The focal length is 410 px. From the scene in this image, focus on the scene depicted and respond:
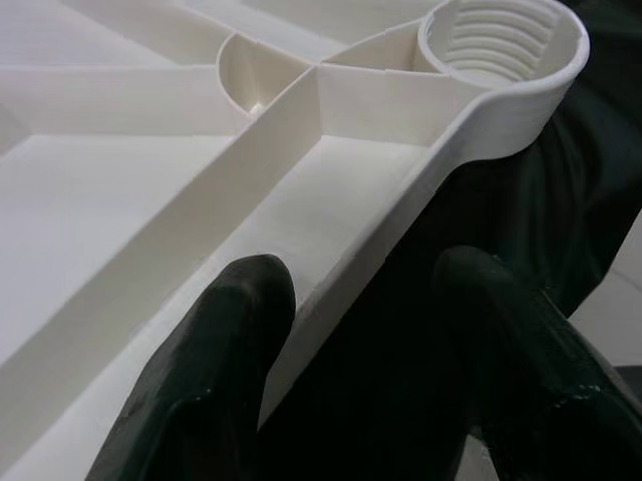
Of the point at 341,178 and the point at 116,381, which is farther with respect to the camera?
the point at 341,178

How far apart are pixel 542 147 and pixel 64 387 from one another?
18.2 cm

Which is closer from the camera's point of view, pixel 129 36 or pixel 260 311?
pixel 260 311

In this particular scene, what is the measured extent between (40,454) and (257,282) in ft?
0.269

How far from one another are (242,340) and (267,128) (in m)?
0.091

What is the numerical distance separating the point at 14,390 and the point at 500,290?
0.366 feet

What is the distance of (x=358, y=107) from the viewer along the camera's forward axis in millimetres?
151

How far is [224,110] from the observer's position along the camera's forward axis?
0.156 meters

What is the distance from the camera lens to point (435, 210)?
148mm

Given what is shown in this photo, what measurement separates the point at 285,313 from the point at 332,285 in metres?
0.015

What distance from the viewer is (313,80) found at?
146 millimetres

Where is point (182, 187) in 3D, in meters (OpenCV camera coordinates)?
(-0.041, -0.015, 0.117)

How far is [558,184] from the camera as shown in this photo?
0.159 m

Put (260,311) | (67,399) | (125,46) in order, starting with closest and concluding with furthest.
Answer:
(260,311) < (67,399) < (125,46)

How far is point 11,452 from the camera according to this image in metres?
0.102

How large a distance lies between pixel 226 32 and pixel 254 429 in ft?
0.551

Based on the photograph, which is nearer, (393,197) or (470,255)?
(470,255)

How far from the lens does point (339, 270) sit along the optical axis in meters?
0.097

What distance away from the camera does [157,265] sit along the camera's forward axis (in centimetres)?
11.8

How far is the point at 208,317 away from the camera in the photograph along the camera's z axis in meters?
0.066

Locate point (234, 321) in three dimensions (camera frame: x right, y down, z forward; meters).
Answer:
(-0.015, 0.013, 0.066)

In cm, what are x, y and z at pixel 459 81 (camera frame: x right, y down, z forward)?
(4.4, -5.0, 13.0)

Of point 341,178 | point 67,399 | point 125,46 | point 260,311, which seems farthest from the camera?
point 125,46
